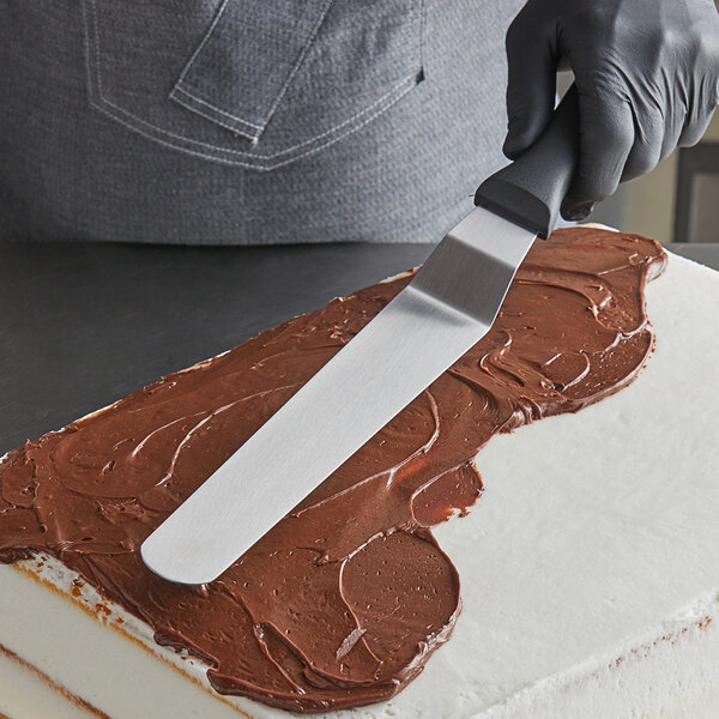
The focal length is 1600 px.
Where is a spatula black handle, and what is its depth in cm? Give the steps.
Location: (538, 174)
Edges: (509, 219), (578, 96)
Size in pixels = sqrt((578 - 509)^2 + (219 - 96)^2) = 141 px
Physical size ≈ 6.4 cm
Distance = focal length * physical size / size in pixels = 1600 * 6.4 / 141 = 72.6 cm
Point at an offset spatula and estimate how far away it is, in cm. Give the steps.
Location: (375, 366)
Edges: (170, 578), (576, 103)
Size in pixels = sqrt((576 - 170)^2 + (578 - 103)^2) = 625 px
Physical size ≈ 26.6 cm
Distance = focal length * physical size / size in pixels = 1600 * 26.6 / 625 = 68.1 cm
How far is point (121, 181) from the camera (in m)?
0.919
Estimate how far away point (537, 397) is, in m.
0.696
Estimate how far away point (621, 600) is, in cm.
61.1
